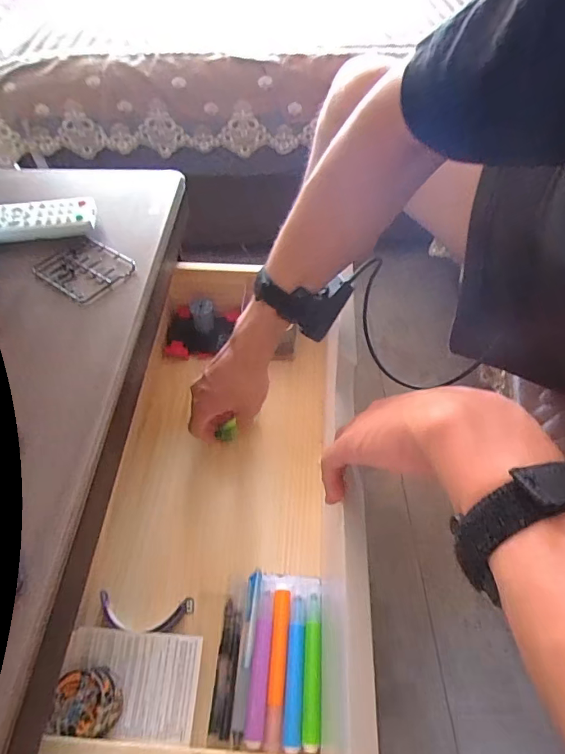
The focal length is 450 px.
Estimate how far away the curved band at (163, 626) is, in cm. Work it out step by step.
Opposite edges: (100, 606), (193, 613)
Real span: about 9.2 cm
Span in pixels = sqrt((193 - 100)^2 + (613 - 606)^2) = 93 px
Depth = focal length * real span / span in pixels = 450 * 9.2 / 93 = 44.5 cm
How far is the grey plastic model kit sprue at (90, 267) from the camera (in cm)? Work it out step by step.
Opposite edges: (33, 273), (135, 264)
Real span: about 10.3 cm
Span in pixels = sqrt((135 - 33)^2 + (273 - 264)^2) = 102 px
Depth = focal length * real span / span in pixels = 450 * 10.3 / 102 = 45.4 cm
